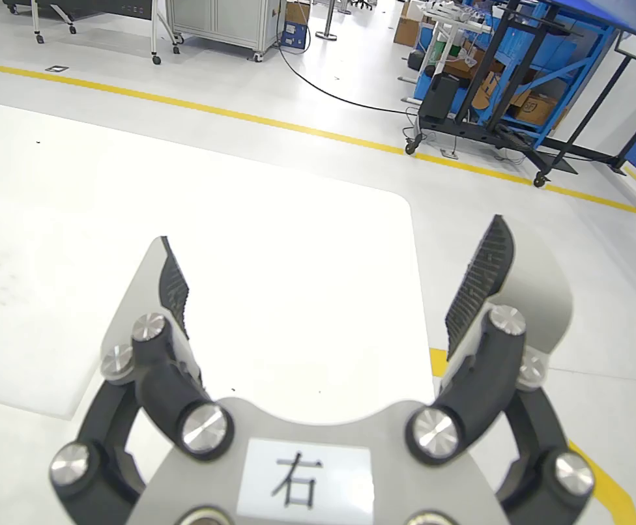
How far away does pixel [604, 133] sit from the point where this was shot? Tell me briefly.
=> Close to 2.53 m.
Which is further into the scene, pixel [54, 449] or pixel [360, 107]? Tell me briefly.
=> Pixel [360, 107] is deeper.
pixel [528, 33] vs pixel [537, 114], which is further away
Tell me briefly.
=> Farther: pixel [537, 114]
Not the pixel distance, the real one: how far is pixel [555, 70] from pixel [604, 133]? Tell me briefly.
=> 1.00 m
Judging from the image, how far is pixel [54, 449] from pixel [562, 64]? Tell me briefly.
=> Around 3.06 m, point to point.
